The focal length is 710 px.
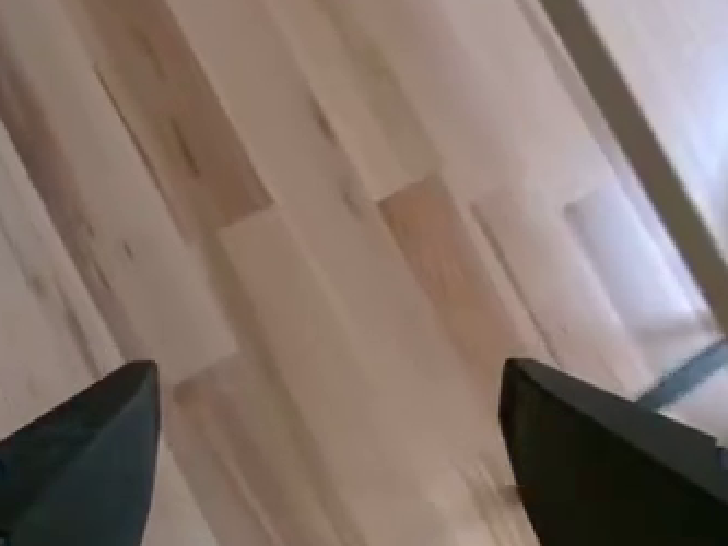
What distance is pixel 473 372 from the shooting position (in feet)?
1.08

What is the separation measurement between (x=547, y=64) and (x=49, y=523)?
375mm

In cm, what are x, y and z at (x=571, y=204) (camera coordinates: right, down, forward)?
(10.3, -3.5, 37.4)

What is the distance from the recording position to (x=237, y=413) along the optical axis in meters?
0.28

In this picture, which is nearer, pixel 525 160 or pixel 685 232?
pixel 685 232

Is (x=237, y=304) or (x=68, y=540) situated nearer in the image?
(x=68, y=540)

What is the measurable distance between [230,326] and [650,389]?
212mm

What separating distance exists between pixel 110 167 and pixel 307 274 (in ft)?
0.31

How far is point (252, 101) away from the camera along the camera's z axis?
31.5 centimetres

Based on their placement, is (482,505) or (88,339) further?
(482,505)

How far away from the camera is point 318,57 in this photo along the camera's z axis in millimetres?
334

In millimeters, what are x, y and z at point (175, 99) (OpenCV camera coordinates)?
(-82, -76, 300)

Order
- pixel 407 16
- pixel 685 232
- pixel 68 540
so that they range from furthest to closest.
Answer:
pixel 407 16
pixel 685 232
pixel 68 540

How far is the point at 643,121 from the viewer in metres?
0.20

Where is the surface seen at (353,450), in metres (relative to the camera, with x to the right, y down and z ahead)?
(-0.005, 0.074, 0.298)

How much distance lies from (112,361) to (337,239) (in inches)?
4.36

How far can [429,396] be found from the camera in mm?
318

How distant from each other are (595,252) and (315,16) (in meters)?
0.18

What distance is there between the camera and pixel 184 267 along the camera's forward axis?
28.6 cm

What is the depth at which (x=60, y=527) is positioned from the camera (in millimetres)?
64

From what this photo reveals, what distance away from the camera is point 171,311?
0.28 m

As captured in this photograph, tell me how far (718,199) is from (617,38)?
0.168 feet

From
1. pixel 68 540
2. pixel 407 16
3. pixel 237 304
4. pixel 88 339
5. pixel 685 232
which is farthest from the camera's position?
pixel 407 16
